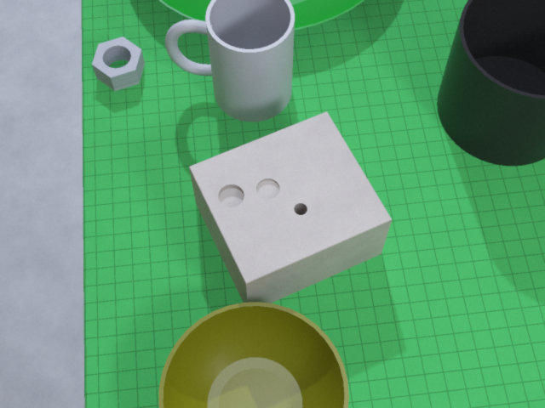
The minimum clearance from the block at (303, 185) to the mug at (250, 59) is 49 mm.
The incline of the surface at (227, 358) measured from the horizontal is 37°.
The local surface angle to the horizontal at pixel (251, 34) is 90°.
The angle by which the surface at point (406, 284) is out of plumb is 90°.
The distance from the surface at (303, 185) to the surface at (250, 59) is 106 mm.
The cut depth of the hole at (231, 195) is 6 mm.
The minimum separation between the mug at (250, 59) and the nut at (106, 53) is 36 mm.
